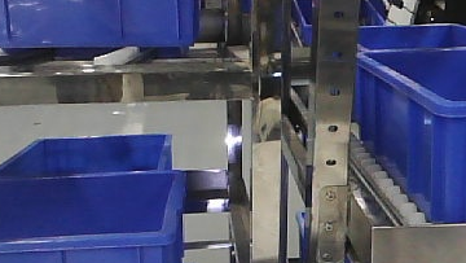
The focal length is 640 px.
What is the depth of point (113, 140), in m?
1.598
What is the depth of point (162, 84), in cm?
75.9
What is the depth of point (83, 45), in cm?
113.5
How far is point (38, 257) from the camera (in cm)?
84.2
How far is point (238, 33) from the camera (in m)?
1.436
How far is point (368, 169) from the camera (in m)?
1.079
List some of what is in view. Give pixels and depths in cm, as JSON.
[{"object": "blue bin", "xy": [87, 154], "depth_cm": 156.5}]
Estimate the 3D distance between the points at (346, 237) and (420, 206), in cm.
11.2
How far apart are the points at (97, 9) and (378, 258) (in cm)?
68.2
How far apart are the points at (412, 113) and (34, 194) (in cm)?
69.7
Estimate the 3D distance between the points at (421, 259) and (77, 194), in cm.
66.4
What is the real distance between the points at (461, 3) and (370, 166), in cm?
191.9
